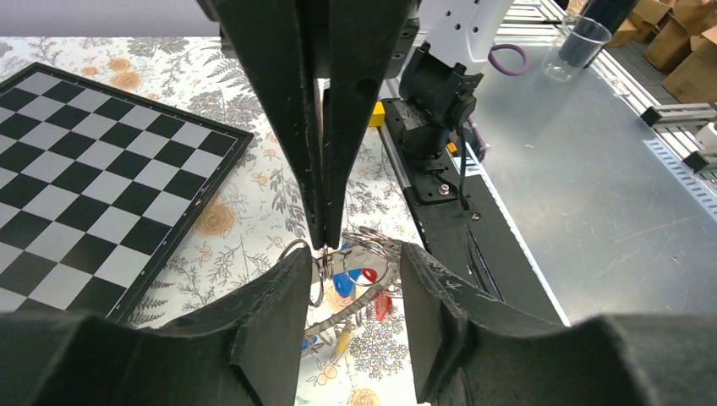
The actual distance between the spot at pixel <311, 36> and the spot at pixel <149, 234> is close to 347 mm.
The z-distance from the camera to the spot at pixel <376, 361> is 354 mm.
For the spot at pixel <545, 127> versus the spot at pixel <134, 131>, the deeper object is the spot at pixel <545, 127>.
